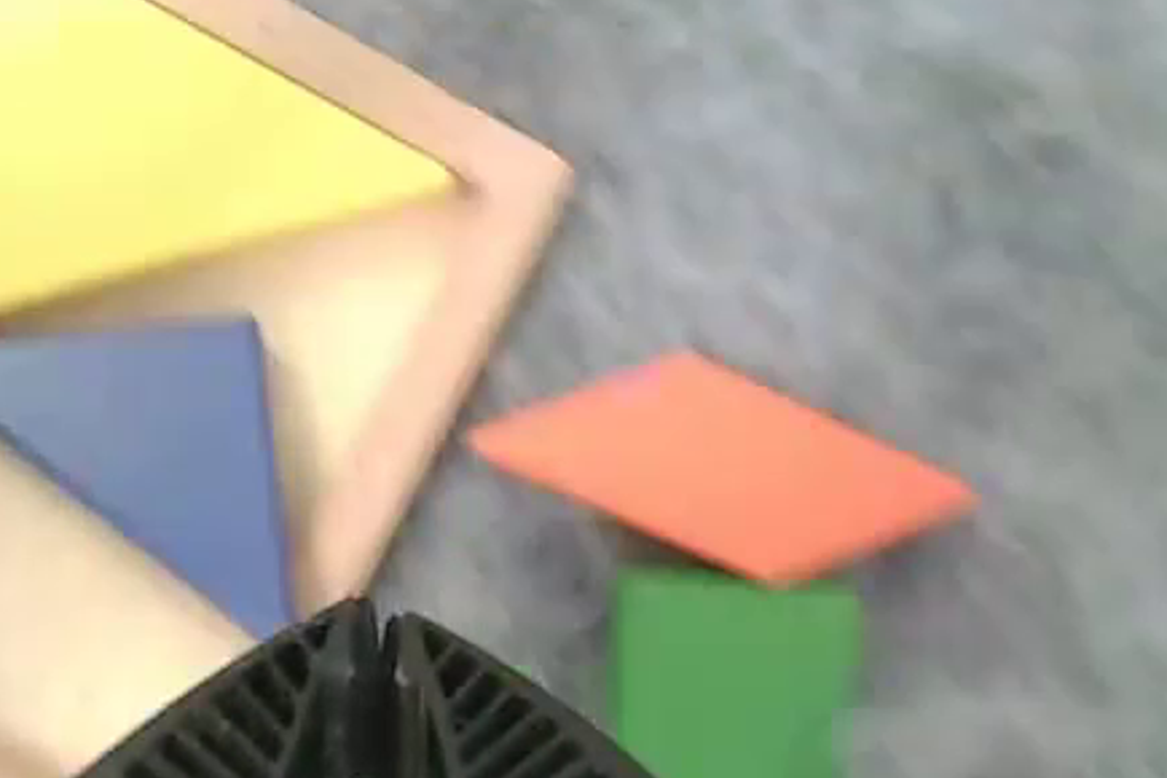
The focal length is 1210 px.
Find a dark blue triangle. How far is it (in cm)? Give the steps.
Position in the image: (154, 438)
Edge pixels: (87, 506), (228, 320)
Size in the image = √((228 − 87)² + (506 − 320)²) = 233 px
Real size ≈ 3.1 cm
Distance = focal length × real size ÷ size in the image = 1210 × 3.1 ÷ 233 = 16.1 cm
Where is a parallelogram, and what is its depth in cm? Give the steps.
Position in the image: (728, 465)
Edge pixels: (684, 550), (759, 384)
Size in the image = √((759 − 684)² + (550 − 384)²) = 182 px
Real size ≈ 2.6 cm
Distance = focal length × real size ÷ size in the image = 1210 × 2.6 ÷ 182 = 17.3 cm
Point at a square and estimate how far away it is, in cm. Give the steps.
Position in the image: (739, 688)
Edge pixels: (611, 689), (843, 715)
Size in the image = √((843 − 611)² + (715 − 689)²) = 233 px
Real size ≈ 3.4 cm
Distance = focal length × real size ÷ size in the image = 1210 × 3.4 ÷ 233 = 17.7 cm
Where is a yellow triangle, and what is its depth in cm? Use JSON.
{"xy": [100, 130], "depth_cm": 16.7}
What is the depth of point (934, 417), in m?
0.188
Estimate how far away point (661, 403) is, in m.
0.174
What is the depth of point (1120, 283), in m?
0.193
